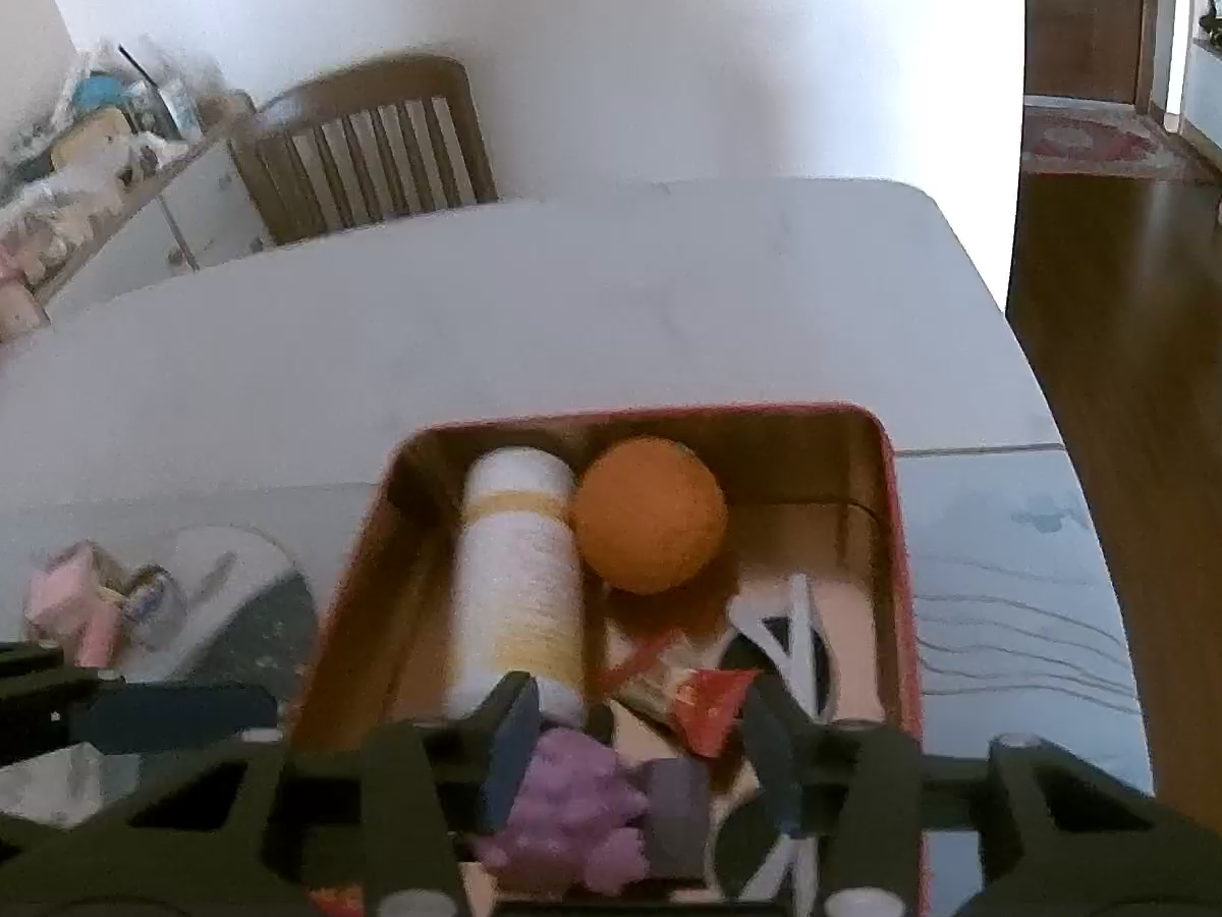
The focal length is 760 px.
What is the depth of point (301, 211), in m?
1.160
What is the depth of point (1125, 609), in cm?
100.9
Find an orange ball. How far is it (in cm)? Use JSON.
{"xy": [651, 511], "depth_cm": 25.0}
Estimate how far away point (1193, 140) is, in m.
1.894
